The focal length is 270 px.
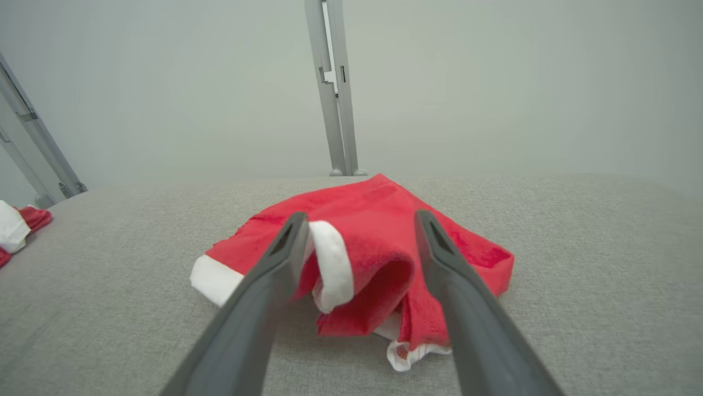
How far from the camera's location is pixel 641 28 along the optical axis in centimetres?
46.9

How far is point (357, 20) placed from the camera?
0.559 meters

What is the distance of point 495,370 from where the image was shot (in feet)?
0.179

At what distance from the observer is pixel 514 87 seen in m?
0.564

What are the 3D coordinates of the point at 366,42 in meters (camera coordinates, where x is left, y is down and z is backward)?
(-0.029, -0.332, -0.576)

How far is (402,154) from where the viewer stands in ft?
2.260

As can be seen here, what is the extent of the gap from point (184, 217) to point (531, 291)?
1.323ft

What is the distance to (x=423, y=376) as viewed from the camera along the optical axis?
0.169 m

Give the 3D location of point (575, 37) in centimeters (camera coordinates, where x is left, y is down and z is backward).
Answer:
(-42.4, -30.3, -49.8)

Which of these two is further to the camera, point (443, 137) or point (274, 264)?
point (443, 137)

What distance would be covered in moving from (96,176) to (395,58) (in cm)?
109.0

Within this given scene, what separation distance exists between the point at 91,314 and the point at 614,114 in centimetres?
89.3

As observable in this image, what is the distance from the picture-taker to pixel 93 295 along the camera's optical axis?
258 millimetres

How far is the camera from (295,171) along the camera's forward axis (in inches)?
30.96

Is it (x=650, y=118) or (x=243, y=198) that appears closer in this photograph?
(x=243, y=198)

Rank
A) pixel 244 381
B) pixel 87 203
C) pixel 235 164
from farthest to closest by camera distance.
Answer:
pixel 235 164, pixel 87 203, pixel 244 381

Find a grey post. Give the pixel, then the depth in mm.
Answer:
(335,88), 643 mm

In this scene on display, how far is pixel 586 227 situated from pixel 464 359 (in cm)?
29.5
